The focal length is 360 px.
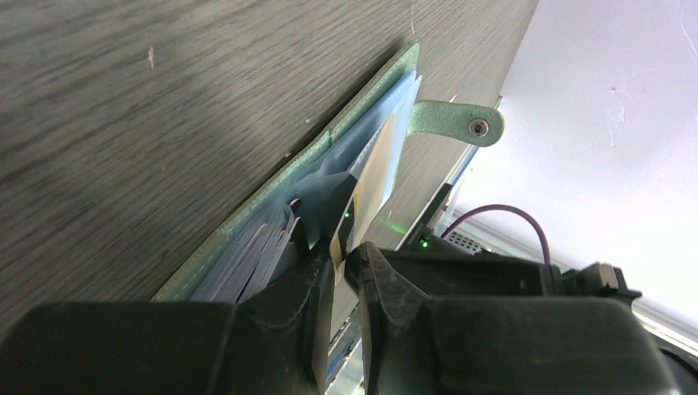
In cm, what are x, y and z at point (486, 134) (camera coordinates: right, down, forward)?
(6.9, -3.3, 17.7)

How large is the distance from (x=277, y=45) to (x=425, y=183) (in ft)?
0.890

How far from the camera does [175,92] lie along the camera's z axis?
2.49 inches

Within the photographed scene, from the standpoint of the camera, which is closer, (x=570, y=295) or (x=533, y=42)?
(x=570, y=295)

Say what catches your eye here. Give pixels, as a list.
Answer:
- thin card (374, 169)

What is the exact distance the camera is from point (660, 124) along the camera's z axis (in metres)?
0.458

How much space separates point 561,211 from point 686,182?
0.171 meters

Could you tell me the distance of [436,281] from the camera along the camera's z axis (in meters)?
0.152

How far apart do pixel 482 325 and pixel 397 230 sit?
29.6cm

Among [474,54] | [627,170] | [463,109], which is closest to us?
[463,109]

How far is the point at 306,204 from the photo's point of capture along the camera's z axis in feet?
0.385

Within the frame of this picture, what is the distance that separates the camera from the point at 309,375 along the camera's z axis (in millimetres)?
77

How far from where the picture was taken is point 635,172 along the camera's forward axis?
1.684 ft

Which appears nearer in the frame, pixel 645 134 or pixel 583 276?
pixel 583 276

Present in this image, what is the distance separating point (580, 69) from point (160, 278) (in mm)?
557

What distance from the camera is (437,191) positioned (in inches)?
16.94

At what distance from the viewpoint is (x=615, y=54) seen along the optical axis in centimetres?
43.6

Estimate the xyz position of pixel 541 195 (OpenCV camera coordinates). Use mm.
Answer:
(341, -8, 627)
